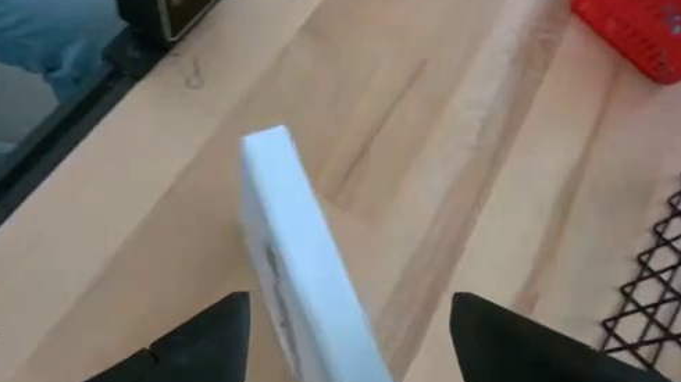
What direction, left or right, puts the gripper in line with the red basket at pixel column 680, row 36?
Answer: right
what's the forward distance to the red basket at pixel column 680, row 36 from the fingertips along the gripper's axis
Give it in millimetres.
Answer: 205
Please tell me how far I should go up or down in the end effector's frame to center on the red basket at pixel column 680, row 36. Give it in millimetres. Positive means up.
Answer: 72
